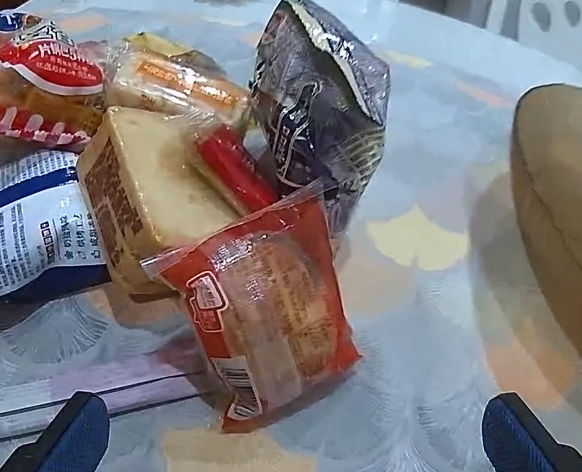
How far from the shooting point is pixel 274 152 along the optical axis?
180mm

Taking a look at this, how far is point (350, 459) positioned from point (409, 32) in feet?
1.51

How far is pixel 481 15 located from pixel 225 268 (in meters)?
1.17

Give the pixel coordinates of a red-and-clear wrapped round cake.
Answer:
(265,308)

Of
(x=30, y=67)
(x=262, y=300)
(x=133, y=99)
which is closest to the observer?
(x=262, y=300)

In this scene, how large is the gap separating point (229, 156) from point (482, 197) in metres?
0.17

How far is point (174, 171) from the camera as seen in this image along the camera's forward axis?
6.93 inches

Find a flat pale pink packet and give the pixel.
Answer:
[56,394]

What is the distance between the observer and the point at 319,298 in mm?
156

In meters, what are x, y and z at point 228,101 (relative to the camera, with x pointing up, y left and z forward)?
(0.067, 0.031, 0.214)

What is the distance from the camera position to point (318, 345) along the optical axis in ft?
0.51

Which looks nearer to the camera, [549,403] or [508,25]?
[549,403]

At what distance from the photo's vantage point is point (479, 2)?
3.208 ft

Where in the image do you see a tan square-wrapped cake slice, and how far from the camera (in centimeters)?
(150,199), 15.9 centimeters

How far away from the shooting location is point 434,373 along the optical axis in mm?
182

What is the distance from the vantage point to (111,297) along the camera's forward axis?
189mm

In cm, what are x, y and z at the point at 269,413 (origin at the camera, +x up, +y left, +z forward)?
(-6.9, 0.8, 16.3)

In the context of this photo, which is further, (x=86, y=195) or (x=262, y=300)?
(x=86, y=195)

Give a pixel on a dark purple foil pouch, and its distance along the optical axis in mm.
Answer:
(323,106), 156 mm

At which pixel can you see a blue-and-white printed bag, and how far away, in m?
(27, 236), 0.167 m

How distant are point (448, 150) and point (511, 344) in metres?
0.15

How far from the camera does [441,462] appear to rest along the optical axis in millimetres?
155
